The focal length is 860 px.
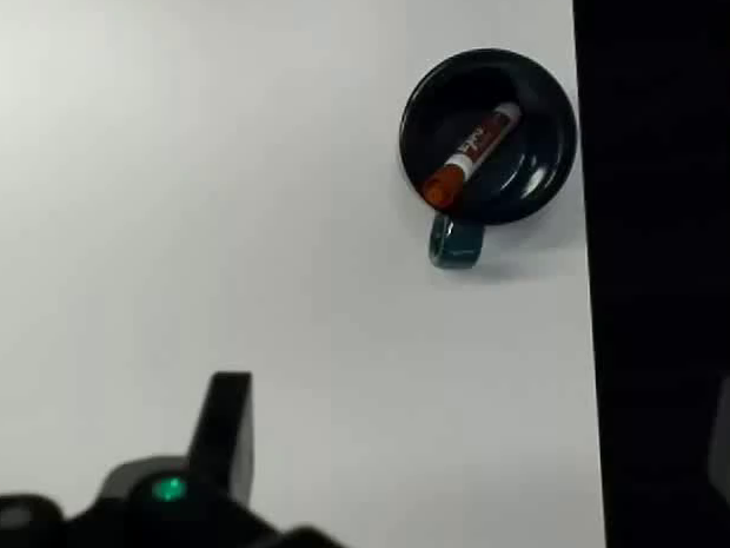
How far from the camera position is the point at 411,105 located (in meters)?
0.510

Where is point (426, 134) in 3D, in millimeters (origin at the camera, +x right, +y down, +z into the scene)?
(41, -93, 585)

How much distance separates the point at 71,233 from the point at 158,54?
13.9 cm

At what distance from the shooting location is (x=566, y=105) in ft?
1.701

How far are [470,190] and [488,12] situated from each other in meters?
0.127

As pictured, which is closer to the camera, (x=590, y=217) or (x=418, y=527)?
(x=418, y=527)

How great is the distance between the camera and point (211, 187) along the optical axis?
0.605m

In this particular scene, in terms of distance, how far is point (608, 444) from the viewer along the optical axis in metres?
1.420

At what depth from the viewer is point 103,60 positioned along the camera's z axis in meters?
0.593

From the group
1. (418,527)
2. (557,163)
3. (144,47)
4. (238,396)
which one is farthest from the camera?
(418,527)

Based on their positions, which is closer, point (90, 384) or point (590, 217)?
point (90, 384)

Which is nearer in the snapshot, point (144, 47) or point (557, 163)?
point (557, 163)

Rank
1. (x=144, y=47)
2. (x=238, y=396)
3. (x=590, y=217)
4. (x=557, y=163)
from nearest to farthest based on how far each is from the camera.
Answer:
(x=238, y=396) → (x=557, y=163) → (x=144, y=47) → (x=590, y=217)

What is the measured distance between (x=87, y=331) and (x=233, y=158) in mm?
163

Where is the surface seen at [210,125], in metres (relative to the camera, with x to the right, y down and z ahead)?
(-0.108, -0.103, 0.600)

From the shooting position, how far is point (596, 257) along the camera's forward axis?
4.576ft

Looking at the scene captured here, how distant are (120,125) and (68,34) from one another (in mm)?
70

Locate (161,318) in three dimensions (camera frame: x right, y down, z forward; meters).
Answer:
(-0.146, 0.032, 0.613)

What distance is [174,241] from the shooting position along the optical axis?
0.608 m

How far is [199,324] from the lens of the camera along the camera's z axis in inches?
24.20

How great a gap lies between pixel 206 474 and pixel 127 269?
0.509 metres

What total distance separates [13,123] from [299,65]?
0.203m

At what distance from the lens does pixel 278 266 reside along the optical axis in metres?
0.613
